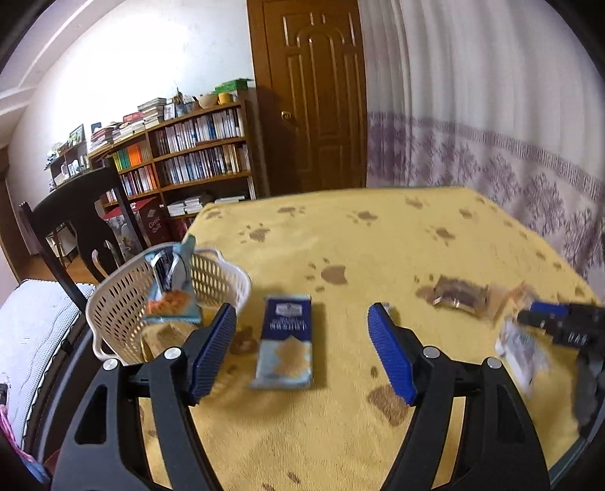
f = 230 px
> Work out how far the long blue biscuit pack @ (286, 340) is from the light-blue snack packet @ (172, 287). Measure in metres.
~0.136 m
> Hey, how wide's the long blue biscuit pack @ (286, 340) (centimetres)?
~5.4 cm
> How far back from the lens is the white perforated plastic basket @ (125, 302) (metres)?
~0.222 m
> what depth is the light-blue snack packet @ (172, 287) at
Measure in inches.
~8.9 in
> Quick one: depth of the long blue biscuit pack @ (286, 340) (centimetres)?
~22.9 cm
